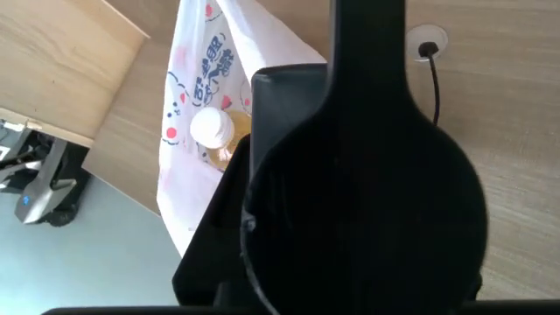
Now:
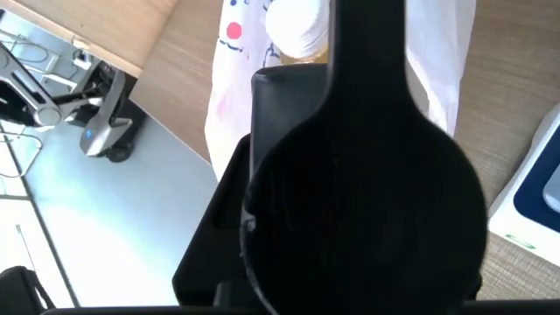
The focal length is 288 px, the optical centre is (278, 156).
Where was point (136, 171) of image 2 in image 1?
[82, 232]
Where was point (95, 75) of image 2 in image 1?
[32, 138]
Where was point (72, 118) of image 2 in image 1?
[4, 186]
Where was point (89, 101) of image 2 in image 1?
[26, 165]
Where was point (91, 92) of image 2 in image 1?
[27, 156]
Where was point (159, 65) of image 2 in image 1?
[110, 136]
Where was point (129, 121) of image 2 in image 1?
[73, 181]
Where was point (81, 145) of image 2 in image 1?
[17, 213]
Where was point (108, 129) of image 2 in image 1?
[49, 192]
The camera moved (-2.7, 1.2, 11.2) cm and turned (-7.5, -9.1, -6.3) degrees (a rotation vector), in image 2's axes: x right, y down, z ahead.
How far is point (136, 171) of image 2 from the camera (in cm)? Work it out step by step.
In image 1: (82, 232)
Lens distortion: small
Corrected for the turn = (82, 232) rotated by (7.5, 9.1, 6.3) degrees = (142, 171)
Shift in x = 142 - 136 = 6 px, too small to triangulate
Estimated depth ≈ 164.8 cm
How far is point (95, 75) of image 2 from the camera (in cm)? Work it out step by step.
In image 1: (32, 138)
Lens distortion: small
Corrected for the turn = (32, 138) rotated by (7.5, 9.1, 6.3) degrees = (103, 81)
Shift in x = 103 - 95 = 8 px, too small to triangulate
Estimated depth ≈ 160.7 cm
